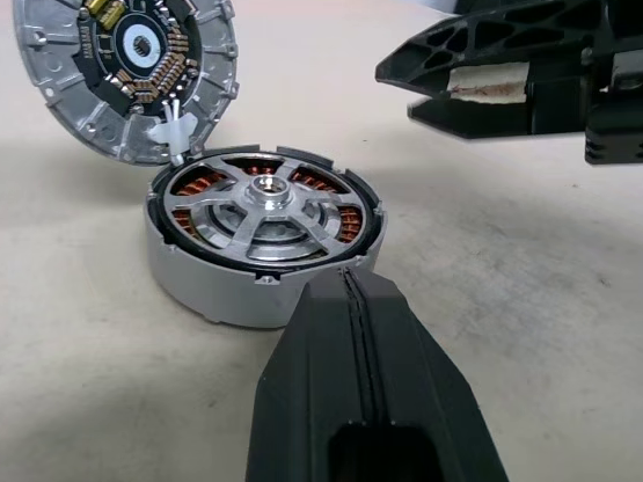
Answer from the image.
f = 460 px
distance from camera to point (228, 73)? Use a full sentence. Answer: The distance between the lens and point (228, 73) is 8.0 in.
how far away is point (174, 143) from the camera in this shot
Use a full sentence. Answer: Relative to the camera, point (174, 143) sits at a depth of 7.4 in.
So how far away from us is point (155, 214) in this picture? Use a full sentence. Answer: The camera is separated from point (155, 214) by 6.6 in.
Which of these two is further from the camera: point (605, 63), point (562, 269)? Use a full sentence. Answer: Between point (605, 63) and point (562, 269), the more distant from the lens is point (562, 269).
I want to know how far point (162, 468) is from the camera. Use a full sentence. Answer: From the lens, point (162, 468) is about 4.6 in away.
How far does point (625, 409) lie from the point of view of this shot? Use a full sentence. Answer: The depth of point (625, 409) is 6.2 in.
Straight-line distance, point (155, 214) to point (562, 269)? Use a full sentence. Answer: Point (155, 214) and point (562, 269) sit about 7.1 in from each other.
